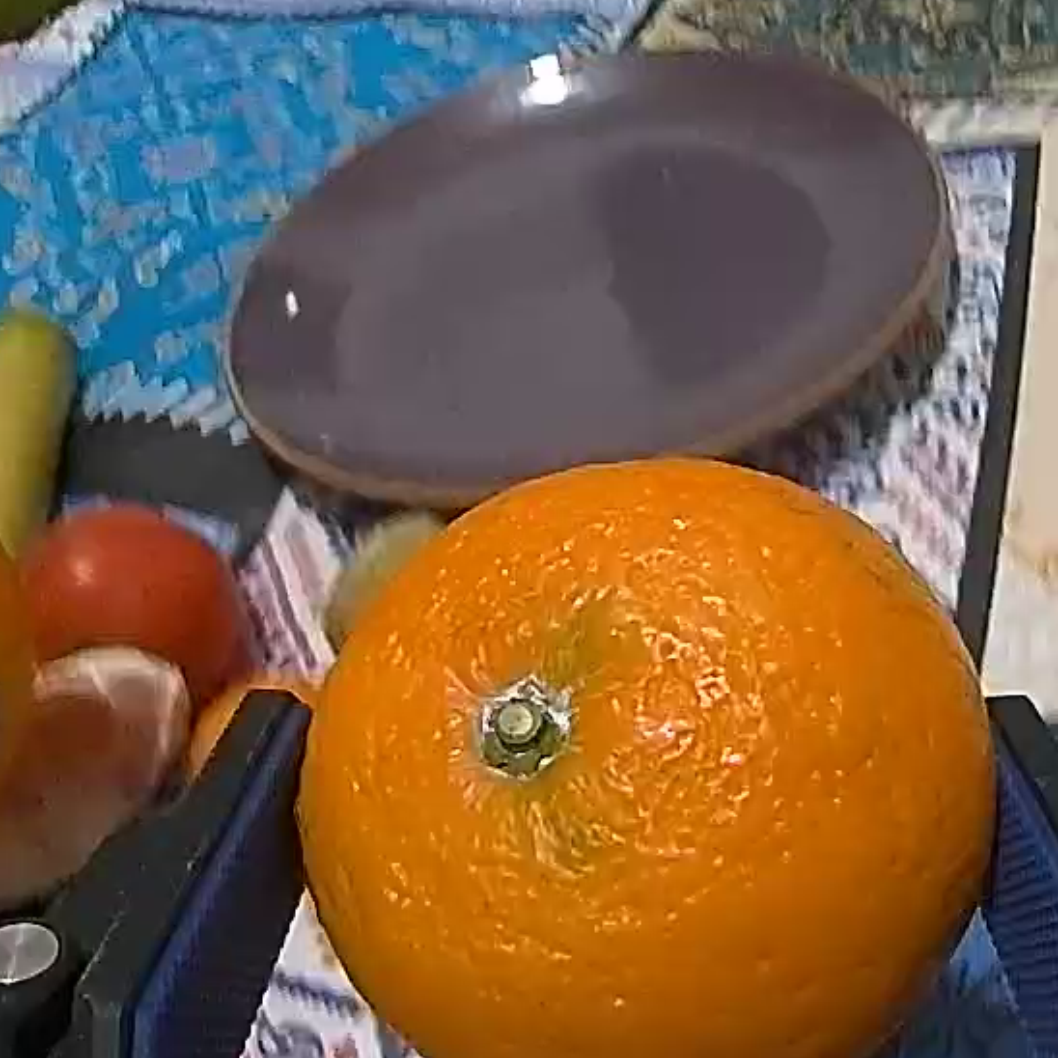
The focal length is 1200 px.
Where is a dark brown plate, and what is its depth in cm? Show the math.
Location: (593, 259)
Edges: (230, 332), (945, 196)
Size in pixels = √((945 − 230)² + (332 − 196)²) = 728 px
Actual size ≈ 19.6 cm
Distance from the camera = focal length × actual size ÷ size in pixels = 1200 × 19.6 ÷ 728 = 32.3 cm
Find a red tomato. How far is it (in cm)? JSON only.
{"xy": [111, 574], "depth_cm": 23.4}
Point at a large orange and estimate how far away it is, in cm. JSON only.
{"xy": [647, 782], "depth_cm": 8.6}
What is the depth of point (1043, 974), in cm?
8.4
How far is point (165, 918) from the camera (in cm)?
7.9
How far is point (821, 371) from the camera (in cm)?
26.2
